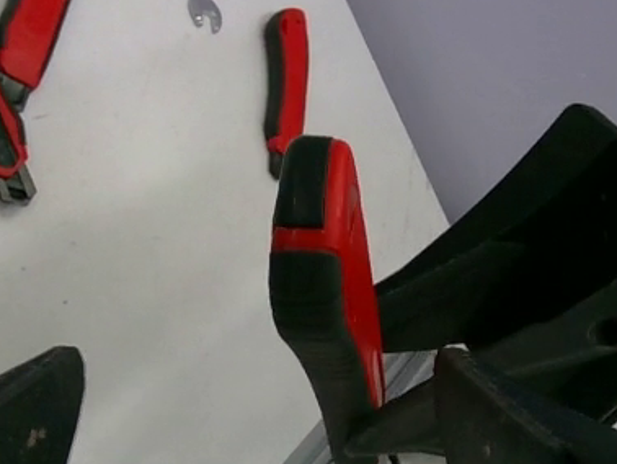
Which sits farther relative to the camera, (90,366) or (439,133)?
(439,133)

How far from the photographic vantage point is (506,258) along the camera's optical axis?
204mm

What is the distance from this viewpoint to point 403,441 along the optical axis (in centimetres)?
18.7

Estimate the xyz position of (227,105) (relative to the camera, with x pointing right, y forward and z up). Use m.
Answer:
(-0.062, 0.492, 0.095)

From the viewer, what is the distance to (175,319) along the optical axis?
39.6cm

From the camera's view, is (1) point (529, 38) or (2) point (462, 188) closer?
(1) point (529, 38)

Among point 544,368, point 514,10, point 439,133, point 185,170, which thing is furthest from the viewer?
point 439,133

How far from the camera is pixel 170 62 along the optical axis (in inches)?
18.10

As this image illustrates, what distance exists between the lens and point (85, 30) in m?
0.411

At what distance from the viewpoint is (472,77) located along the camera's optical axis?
67.6 centimetres

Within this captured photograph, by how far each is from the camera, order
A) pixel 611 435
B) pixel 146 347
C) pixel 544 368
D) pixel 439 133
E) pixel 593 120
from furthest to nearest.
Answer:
pixel 439 133
pixel 146 347
pixel 593 120
pixel 544 368
pixel 611 435

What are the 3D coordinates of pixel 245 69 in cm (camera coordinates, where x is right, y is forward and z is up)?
(-5.1, 51.9, 12.8)

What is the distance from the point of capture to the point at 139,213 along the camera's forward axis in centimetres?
40.1

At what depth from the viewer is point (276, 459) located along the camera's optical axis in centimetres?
42.6

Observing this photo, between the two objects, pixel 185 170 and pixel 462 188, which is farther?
pixel 462 188

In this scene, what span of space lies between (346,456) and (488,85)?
0.553 meters

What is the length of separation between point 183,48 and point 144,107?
6.9 cm

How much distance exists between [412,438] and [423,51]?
56.9 cm

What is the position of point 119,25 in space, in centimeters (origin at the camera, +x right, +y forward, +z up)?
(-12.7, 43.4, 13.8)

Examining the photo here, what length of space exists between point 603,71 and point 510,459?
598 millimetres

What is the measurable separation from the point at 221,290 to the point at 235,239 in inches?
1.67

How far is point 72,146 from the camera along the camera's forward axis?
0.378 metres

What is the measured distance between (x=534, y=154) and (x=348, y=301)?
4.09 inches
